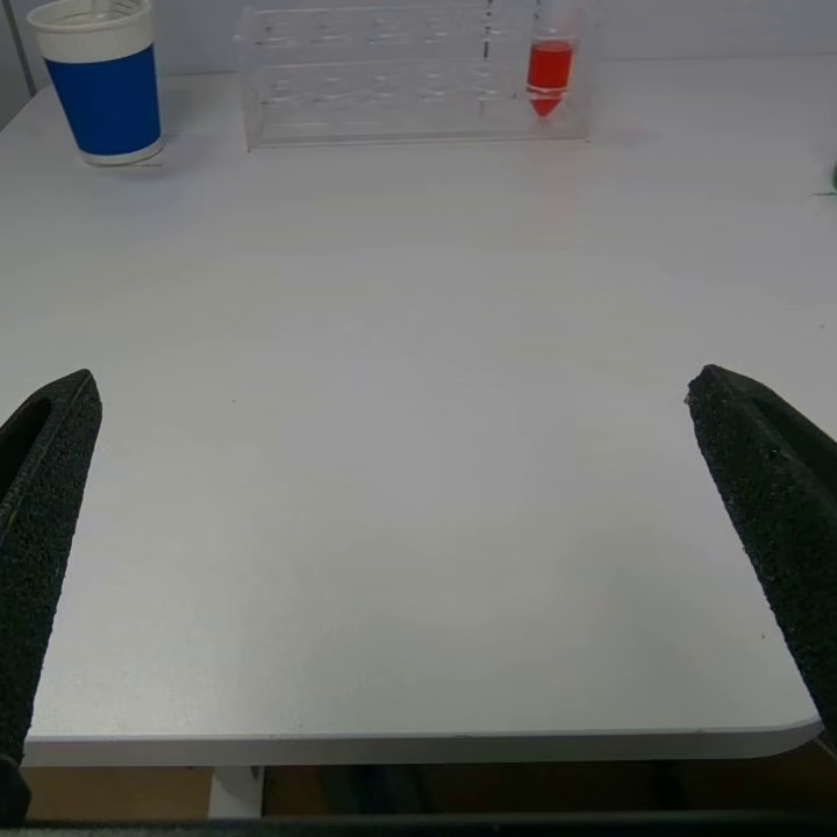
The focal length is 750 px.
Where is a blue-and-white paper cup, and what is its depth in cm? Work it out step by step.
Position in the image: (76, 42)
Edge pixels: (54, 85), (156, 77)
Apparent size = sqrt((156 - 54)^2 + (85 - 77)^2) = 102 px
Actual size: about 6.6 cm
Depth = focal length * actual size / apparent size = 750 * 6.6 / 102 = 48.5 cm
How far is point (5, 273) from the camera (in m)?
0.410
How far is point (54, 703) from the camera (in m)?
0.222
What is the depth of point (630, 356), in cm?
33.0
